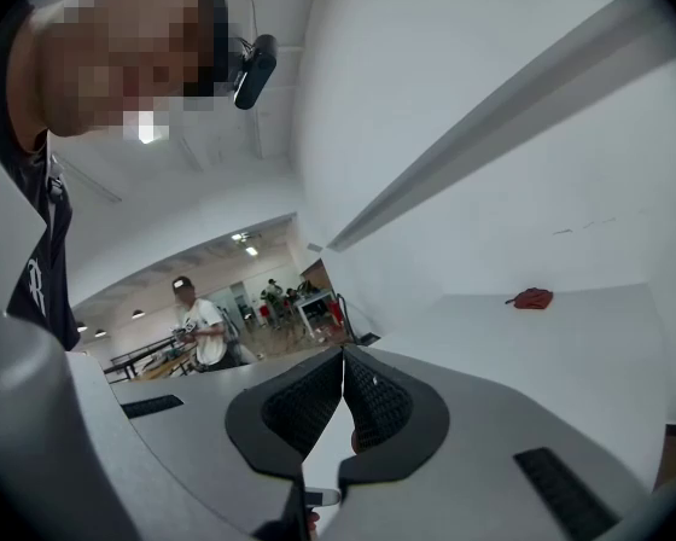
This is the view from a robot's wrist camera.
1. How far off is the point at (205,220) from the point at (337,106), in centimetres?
180.0cm
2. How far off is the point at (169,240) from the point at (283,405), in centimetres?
241.3cm
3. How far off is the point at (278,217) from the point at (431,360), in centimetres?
205.0cm
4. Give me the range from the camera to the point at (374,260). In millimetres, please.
1507mm
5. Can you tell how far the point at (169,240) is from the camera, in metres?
1.577m
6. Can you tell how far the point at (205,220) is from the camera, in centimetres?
174.6cm
